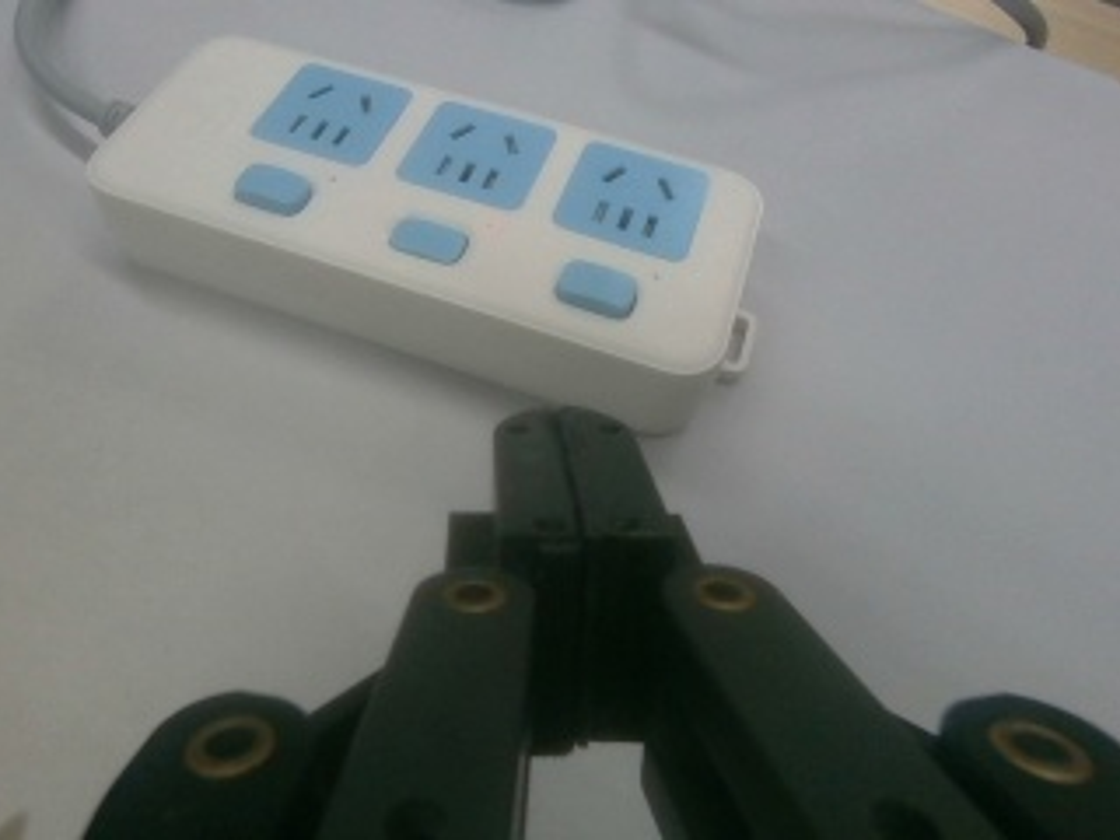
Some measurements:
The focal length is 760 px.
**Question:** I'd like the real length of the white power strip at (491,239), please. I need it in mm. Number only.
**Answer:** 175

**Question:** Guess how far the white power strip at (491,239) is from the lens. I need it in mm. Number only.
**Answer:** 185

